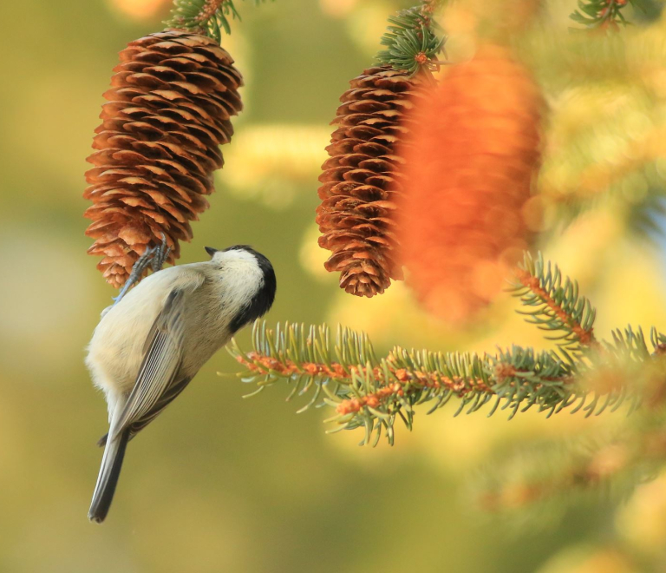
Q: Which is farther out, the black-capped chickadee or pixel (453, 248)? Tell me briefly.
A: The black-capped chickadee is farther.
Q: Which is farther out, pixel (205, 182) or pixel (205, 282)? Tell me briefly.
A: Pixel (205, 282) is farther.
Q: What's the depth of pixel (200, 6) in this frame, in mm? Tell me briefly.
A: 358 mm from the camera.
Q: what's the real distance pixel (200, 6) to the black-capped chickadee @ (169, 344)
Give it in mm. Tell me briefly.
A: Estimated: 143 mm.
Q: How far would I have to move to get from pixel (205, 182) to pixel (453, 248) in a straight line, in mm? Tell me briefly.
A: 109 mm
